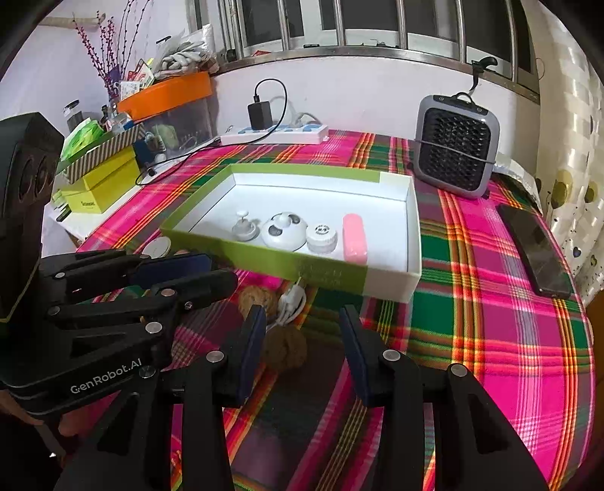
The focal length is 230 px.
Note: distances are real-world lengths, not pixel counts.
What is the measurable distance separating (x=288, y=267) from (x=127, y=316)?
0.395 ft

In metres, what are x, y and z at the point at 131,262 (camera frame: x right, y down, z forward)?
(-0.108, 0.006, 0.120)

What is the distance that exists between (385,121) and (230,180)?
38.5 centimetres

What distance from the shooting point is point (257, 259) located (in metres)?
0.182

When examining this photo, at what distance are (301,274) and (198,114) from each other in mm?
602

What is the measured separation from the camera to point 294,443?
102 mm

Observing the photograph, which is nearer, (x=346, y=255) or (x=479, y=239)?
(x=346, y=255)

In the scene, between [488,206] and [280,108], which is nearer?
[488,206]

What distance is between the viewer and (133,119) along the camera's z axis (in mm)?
433

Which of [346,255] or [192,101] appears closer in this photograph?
[346,255]

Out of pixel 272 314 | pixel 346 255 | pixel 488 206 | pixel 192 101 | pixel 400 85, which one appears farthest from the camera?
pixel 192 101

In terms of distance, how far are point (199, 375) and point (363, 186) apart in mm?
255

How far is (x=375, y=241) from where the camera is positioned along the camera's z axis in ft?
0.703

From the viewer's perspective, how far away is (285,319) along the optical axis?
0.517ft

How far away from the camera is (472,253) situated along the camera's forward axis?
190mm

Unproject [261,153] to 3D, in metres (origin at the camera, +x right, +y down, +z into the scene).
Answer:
(-0.077, -0.196, 0.424)

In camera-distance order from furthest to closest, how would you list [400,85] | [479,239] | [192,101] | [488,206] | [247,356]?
[192,101] → [400,85] → [488,206] → [479,239] → [247,356]

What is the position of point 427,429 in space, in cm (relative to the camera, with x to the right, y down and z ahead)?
(7.8, 10.8, 9.6)

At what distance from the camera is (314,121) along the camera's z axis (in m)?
0.511

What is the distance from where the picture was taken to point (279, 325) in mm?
142

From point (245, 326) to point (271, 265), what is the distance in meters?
0.086

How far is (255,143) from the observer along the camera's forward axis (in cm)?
47.9

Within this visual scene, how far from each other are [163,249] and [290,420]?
0.177m
